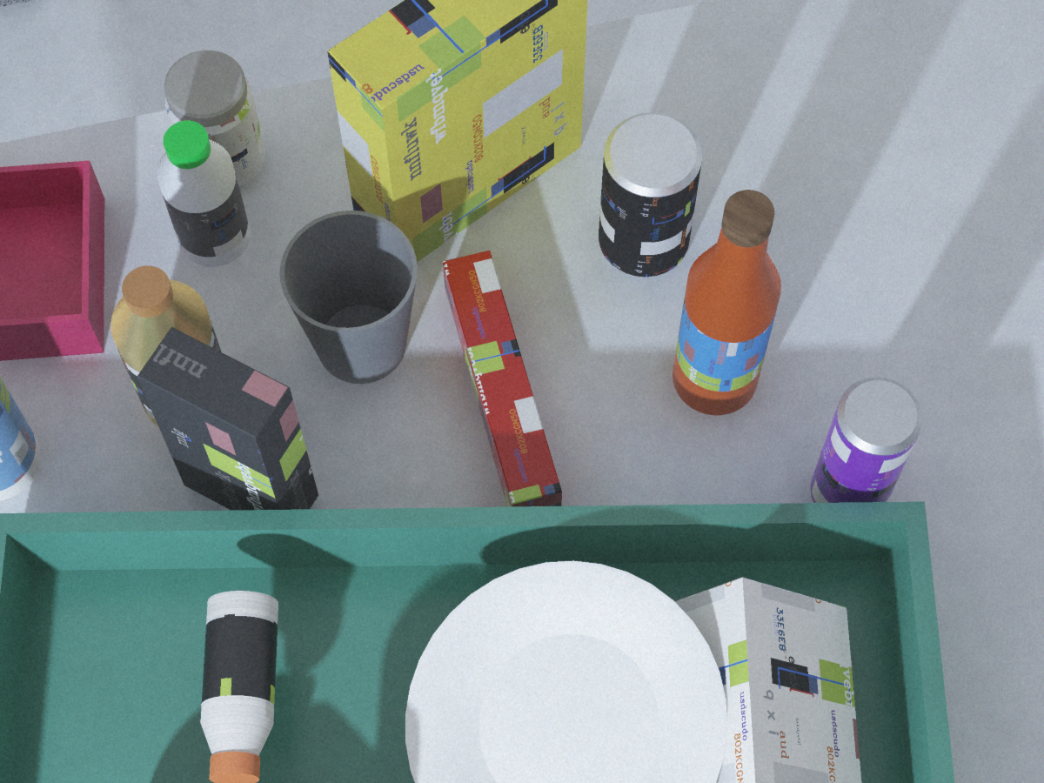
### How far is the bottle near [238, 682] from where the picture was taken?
Roughly 3.8 ft from the viewpoint.

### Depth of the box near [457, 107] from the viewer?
4.1 ft, roughly.

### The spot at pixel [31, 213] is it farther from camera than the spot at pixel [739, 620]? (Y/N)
Y.

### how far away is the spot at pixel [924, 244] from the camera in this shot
That's 4.6 ft.

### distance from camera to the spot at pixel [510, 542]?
About 4.1 ft from the camera.

